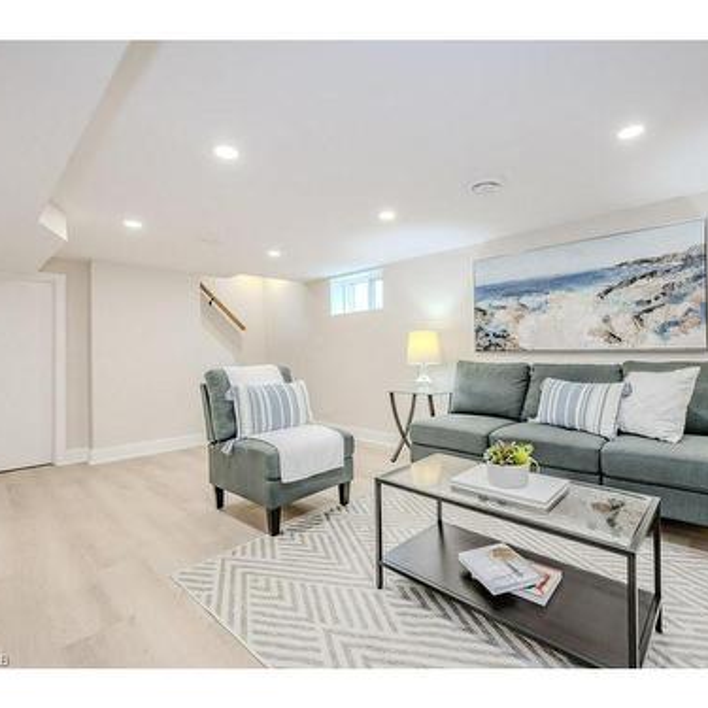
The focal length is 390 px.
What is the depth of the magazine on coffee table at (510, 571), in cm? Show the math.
Edges: (459, 552), (552, 597)
Actual size ≈ 38.3 cm
Size in the image = sqrt((552 - 459)^2 + (597 - 552)^2) = 103 px
Depth = focal length * actual size / size in the image = 390 * 38.3 / 103 = 145.0 cm
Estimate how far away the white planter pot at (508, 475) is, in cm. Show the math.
Edges: (487, 475), (529, 477)
Actual size ≈ 17.0 cm
Size in the image = sqrt((529 - 487)^2 + (477 - 475)^2) = 42 px
Depth = focal length * actual size / size in the image = 390 * 17.0 / 42 = 157.9 cm
